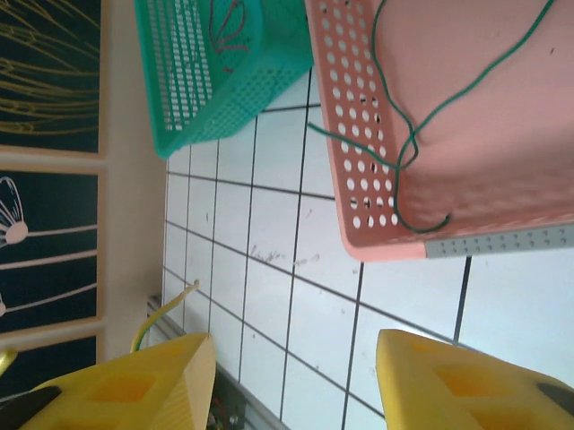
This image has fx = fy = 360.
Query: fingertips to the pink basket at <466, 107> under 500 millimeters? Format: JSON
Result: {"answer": true}
